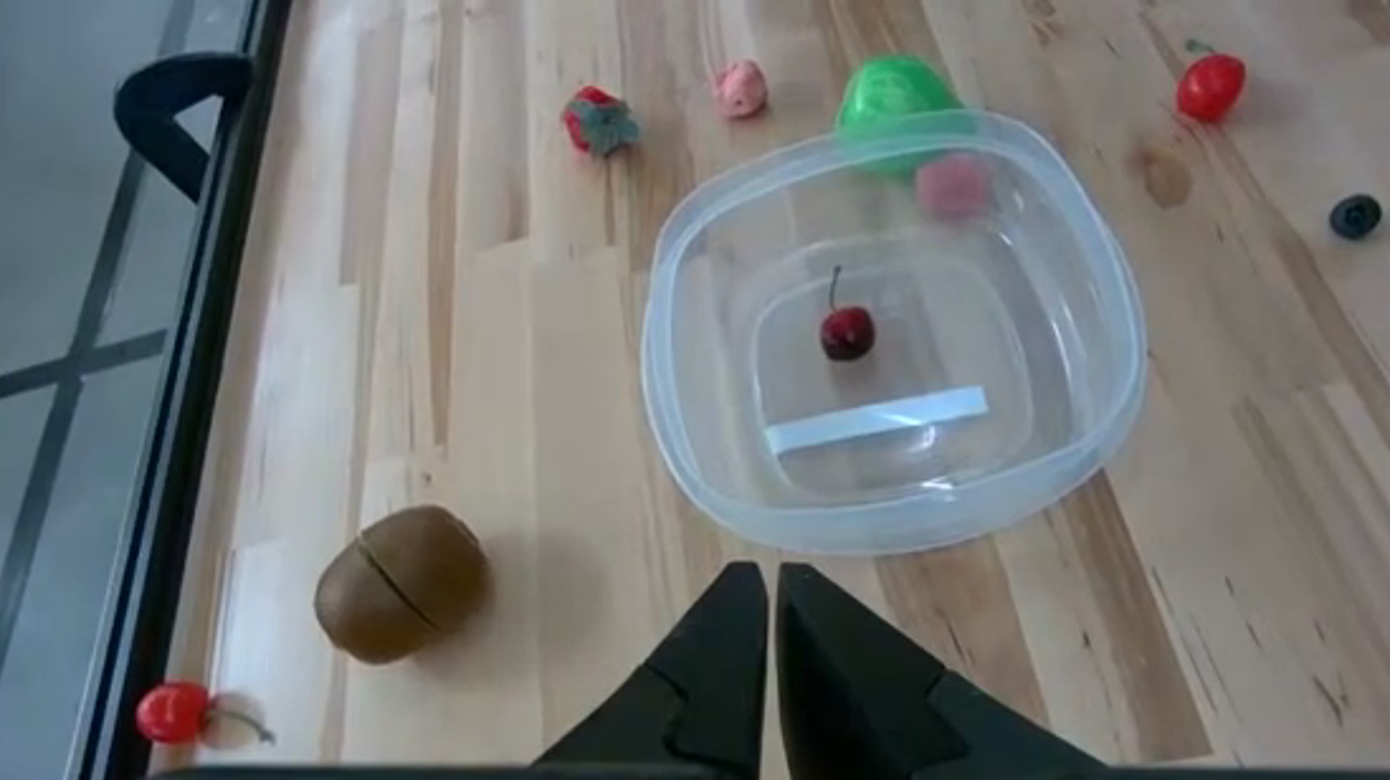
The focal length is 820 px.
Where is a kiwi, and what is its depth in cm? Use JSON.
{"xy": [406, 581], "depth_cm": 29.9}
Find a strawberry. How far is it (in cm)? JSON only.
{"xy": [596, 117], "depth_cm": 42.2}
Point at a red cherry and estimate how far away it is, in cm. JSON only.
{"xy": [1216, 77], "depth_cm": 34.2}
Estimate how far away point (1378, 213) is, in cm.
30.9
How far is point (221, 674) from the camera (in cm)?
35.8
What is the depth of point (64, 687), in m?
1.644
